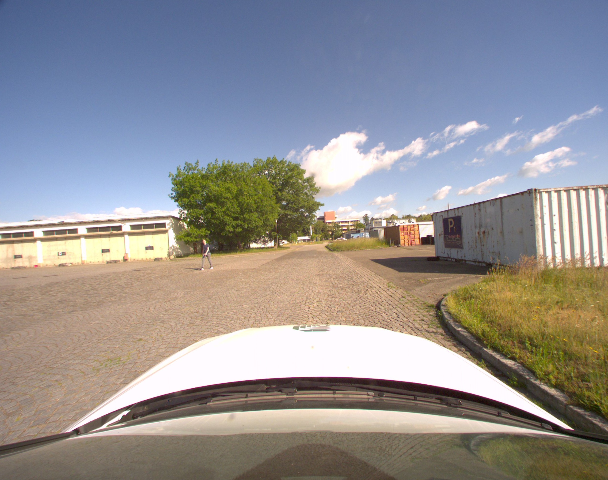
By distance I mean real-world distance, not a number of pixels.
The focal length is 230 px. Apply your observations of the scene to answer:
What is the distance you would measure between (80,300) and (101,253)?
101ft

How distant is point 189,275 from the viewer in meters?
12.2

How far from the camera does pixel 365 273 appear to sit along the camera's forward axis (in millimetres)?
9823

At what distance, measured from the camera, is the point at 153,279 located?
1136cm

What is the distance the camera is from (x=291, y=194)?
146ft

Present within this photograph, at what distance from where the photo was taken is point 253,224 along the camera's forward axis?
29808 millimetres

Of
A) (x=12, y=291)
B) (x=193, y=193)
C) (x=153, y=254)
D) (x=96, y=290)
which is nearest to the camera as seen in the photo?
(x=96, y=290)

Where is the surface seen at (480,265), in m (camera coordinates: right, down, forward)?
(6.87, 1.08, 9.09)

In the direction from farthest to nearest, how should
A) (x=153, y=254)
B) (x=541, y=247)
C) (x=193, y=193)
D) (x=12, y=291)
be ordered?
(x=153, y=254)
(x=193, y=193)
(x=12, y=291)
(x=541, y=247)

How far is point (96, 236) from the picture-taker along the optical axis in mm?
30398

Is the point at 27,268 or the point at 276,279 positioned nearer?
the point at 276,279

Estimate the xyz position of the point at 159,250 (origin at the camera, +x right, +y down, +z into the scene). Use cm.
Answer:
(-1966, 158, 3002)

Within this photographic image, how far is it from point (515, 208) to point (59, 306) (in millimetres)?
14500

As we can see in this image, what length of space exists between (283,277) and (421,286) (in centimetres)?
532

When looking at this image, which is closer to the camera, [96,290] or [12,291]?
[96,290]

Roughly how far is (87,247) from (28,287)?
2414cm

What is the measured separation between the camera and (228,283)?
348 inches

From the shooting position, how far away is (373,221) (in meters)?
60.2

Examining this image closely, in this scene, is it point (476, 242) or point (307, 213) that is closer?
point (476, 242)

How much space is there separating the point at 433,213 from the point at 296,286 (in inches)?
376

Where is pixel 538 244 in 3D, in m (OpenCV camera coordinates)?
(6.89, 0.17, 6.80)

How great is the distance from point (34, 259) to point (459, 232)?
4839 cm

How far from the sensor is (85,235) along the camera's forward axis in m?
30.0
